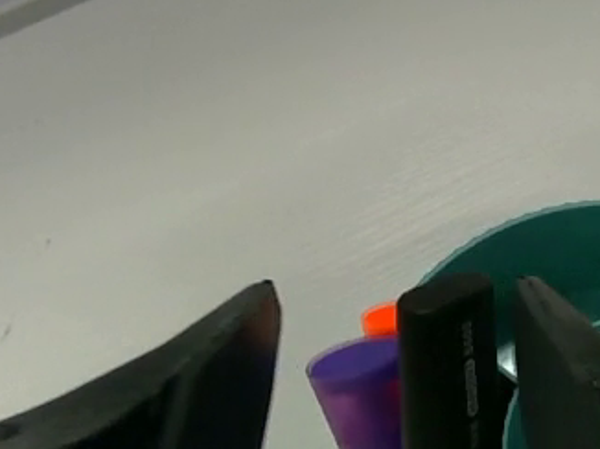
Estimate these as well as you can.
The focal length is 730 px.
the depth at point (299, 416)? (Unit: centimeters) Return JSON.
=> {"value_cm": 29.5}
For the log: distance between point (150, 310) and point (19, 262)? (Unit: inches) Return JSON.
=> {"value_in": 3.0}
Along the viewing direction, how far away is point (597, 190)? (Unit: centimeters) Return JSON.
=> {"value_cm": 30.0}
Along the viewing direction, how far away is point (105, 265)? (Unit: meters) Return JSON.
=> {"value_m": 0.353}
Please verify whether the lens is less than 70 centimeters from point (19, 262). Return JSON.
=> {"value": true}
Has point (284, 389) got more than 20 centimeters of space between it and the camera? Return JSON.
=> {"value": true}
